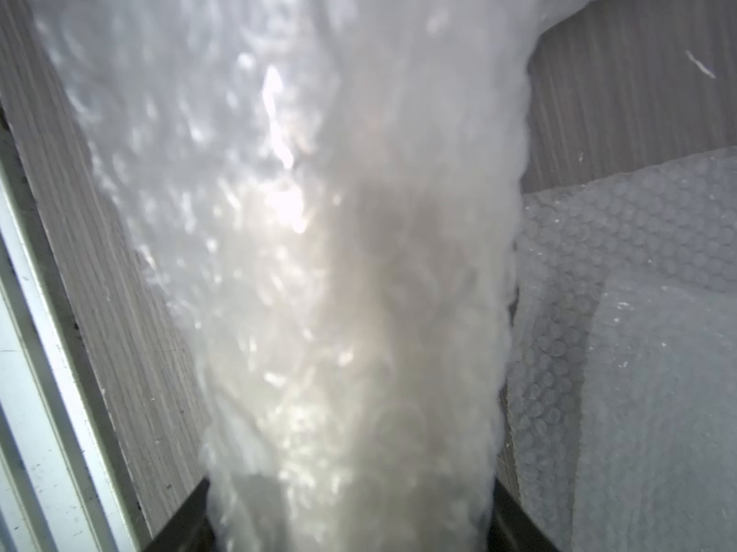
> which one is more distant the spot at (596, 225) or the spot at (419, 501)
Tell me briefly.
The spot at (596, 225) is deeper.
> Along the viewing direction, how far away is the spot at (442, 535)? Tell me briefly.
0.063 metres.
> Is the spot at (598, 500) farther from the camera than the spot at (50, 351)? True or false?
true
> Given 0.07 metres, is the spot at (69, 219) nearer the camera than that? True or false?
false
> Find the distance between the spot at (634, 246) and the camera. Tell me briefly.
Estimated at 0.183 metres.
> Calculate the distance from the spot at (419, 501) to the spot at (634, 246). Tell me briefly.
Around 0.199 metres, point to point.
